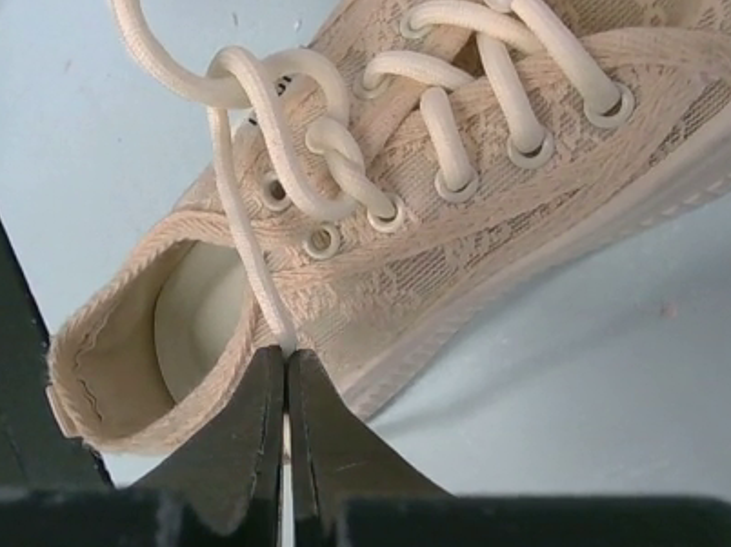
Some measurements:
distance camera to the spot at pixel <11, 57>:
0.34 m
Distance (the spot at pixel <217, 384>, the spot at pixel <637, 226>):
0.11 m
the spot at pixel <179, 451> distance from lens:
0.09 m
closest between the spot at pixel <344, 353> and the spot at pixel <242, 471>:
the spot at pixel <242, 471>
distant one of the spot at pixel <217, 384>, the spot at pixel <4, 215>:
the spot at pixel <4, 215>
